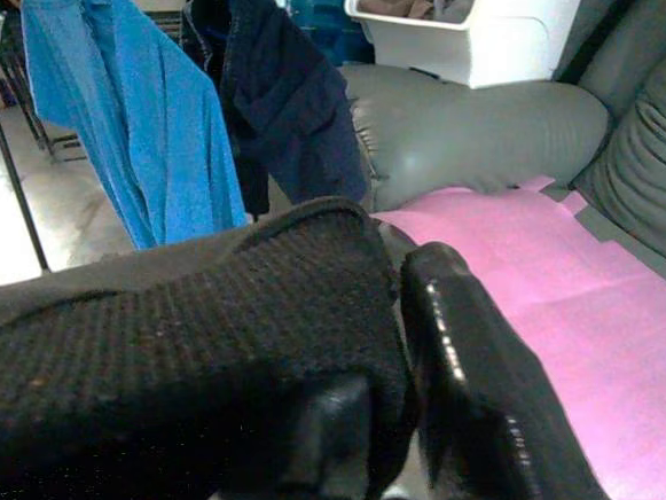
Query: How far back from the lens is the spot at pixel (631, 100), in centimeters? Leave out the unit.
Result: 103.2
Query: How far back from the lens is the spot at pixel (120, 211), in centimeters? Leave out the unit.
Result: 82.4
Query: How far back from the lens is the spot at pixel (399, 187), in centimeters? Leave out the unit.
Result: 81.3
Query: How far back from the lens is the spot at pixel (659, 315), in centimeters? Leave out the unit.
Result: 68.9
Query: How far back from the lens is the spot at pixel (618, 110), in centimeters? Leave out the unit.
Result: 105.0
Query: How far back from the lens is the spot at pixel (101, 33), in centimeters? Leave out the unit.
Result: 69.5
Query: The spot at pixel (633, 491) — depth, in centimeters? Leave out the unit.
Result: 47.7
